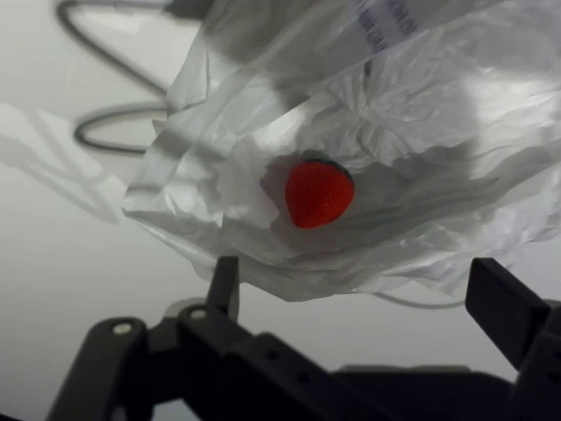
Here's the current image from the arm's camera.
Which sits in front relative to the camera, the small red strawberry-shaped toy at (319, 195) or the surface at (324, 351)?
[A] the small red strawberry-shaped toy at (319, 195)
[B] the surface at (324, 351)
A
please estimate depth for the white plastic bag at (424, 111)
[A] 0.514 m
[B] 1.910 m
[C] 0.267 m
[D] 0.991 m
C
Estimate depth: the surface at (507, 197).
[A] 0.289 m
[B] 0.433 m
A
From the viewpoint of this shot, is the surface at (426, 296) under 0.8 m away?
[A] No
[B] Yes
B
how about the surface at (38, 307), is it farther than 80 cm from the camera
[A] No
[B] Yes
A
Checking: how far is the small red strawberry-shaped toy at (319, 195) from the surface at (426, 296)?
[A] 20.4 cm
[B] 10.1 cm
A
